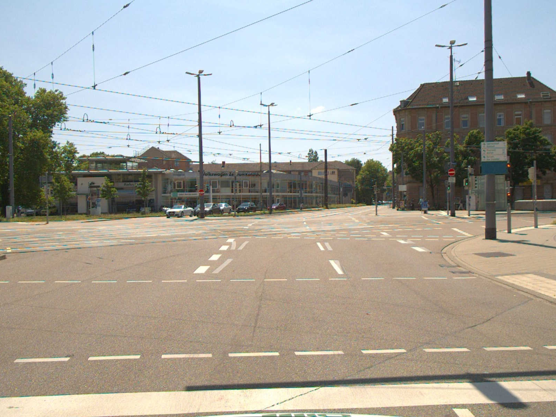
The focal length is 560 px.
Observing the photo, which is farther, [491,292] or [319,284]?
[319,284]

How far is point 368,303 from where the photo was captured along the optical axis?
8.77 m

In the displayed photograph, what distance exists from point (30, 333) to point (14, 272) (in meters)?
6.69

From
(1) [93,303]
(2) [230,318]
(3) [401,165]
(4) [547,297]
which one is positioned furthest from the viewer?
(3) [401,165]

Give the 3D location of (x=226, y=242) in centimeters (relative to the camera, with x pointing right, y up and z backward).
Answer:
(-197, -123, -2158)

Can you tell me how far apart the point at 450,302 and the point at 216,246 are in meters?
11.6

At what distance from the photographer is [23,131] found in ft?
223

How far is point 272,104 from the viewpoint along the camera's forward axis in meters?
76.6

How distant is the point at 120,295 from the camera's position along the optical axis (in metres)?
9.65

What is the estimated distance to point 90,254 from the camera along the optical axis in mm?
16975

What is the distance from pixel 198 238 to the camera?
76.5 ft

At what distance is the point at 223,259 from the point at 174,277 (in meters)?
3.74

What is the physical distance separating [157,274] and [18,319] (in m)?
5.11

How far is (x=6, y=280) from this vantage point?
11.4m

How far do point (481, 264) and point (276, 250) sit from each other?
6651 millimetres

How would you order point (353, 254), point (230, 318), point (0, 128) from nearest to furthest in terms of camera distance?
point (230, 318)
point (353, 254)
point (0, 128)

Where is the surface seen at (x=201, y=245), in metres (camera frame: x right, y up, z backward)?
(-2.76, -1.26, -20.11)

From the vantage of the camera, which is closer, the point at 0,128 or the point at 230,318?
the point at 230,318

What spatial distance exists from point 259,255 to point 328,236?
8019mm

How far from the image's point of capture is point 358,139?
3891 cm

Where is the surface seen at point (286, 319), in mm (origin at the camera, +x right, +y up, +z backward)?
(118, -1424, -7554)

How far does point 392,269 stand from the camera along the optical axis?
13.6 m

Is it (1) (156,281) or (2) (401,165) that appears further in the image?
(2) (401,165)
